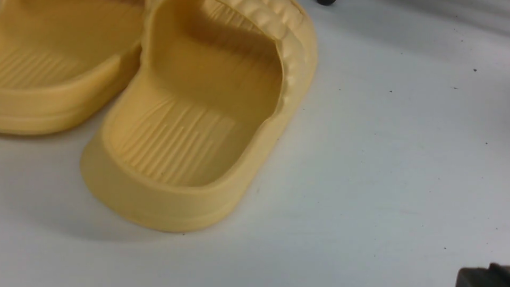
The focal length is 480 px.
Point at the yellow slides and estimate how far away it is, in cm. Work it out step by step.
Pixel: (192, 111)
Edge pixels: (133, 78), (281, 135)
Apparent size = √((281 - 133)² + (135 - 78)²) = 159 px
Physical size ≈ 9.1 cm
Distance = focal length · physical size / apparent size = 480 · 9.1 / 159 = 27.5 cm
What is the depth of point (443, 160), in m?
0.336
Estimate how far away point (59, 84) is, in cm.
25.3
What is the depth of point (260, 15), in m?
0.281
